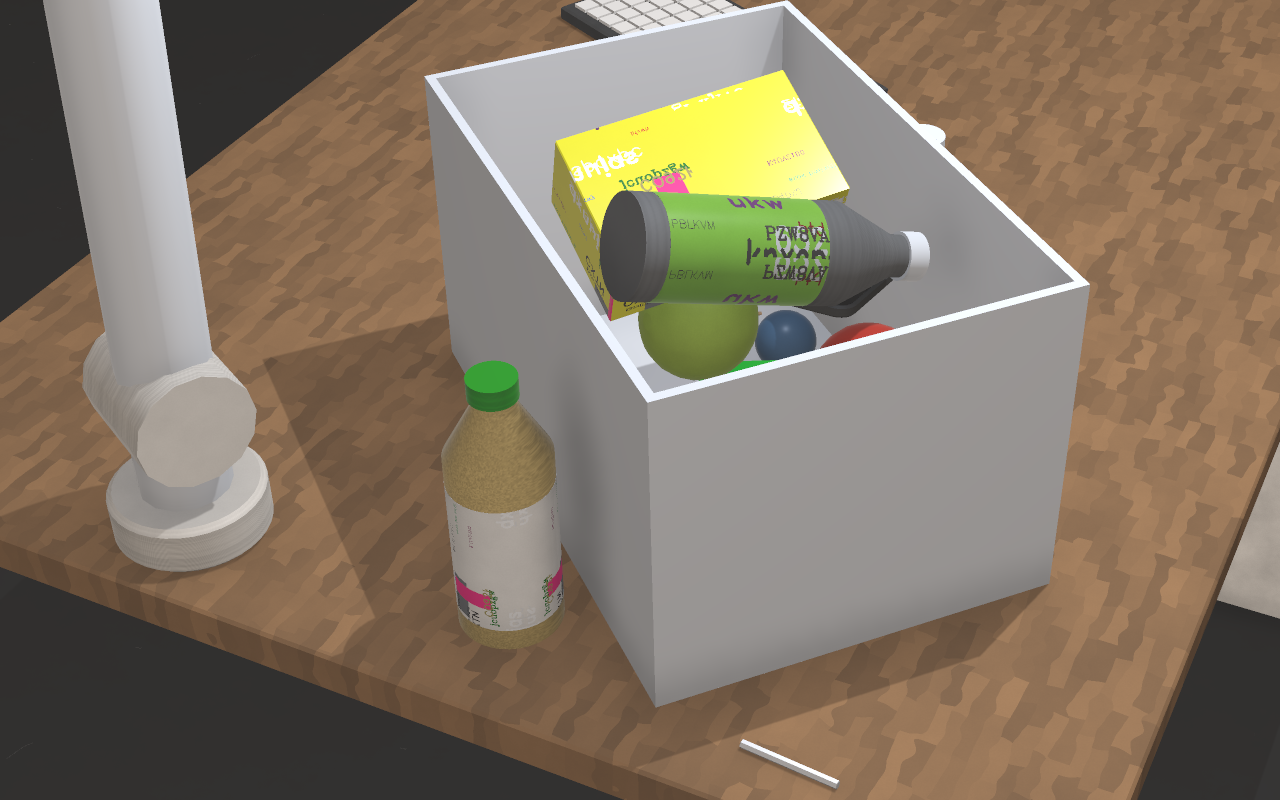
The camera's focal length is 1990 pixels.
From the viewpoint of this photo, the bottle at (503,515) is 1.11 m away.
Of the point at (199,52) and the point at (361,503), the camera is farther from the point at (199,52).
In camera coordinates, the ball at (784,335) has a depth of 1.36 m.
From the ball at (784,335) to the bottle at (503,515) it is 0.32 m.
The depth at the point at (581,487) is 1.17 m.
The camera is separated from the point at (827,33) by 1.79 m.
